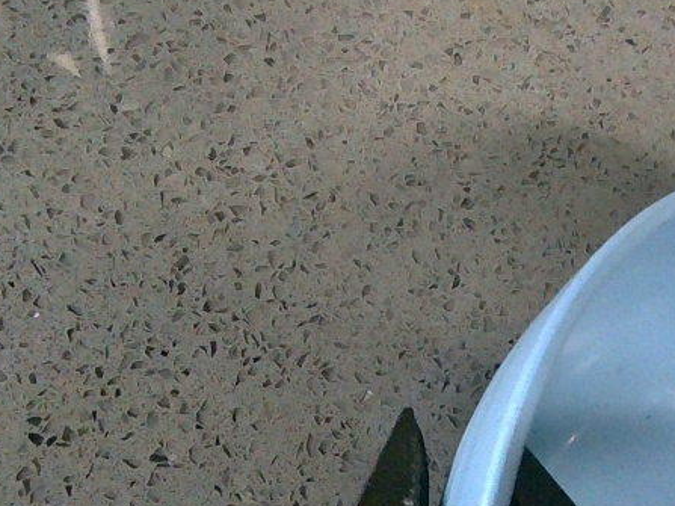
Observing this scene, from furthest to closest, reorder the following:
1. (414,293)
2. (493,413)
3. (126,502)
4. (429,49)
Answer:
(429,49), (414,293), (126,502), (493,413)

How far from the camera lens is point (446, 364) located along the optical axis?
0.418 feet

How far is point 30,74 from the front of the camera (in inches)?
5.60

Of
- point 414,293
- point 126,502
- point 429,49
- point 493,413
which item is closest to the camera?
point 493,413

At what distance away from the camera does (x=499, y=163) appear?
0.15m

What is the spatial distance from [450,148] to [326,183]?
1.27 inches

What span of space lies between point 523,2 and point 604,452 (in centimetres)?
12.0

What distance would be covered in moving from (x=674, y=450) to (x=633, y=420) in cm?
1.3

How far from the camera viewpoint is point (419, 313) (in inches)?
5.17

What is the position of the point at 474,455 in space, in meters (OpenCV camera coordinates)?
(0.017, 0.025, 0.072)

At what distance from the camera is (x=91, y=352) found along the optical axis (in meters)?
0.12

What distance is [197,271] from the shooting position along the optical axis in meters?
0.13

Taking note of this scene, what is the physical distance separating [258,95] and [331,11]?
0.03 meters

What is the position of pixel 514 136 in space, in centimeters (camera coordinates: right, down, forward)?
(4.4, -2.9, 15.1)

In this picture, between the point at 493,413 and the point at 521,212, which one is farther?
the point at 521,212

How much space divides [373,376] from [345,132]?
0.06 m

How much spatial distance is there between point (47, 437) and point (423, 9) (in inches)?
5.24

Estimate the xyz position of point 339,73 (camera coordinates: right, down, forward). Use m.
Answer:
(0.001, -0.044, 0.151)

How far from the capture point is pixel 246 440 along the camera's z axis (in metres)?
0.12

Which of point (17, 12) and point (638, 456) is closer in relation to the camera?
point (638, 456)

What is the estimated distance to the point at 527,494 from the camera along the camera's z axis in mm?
71

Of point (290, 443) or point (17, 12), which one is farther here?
point (17, 12)

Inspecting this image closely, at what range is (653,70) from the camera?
16.4 centimetres
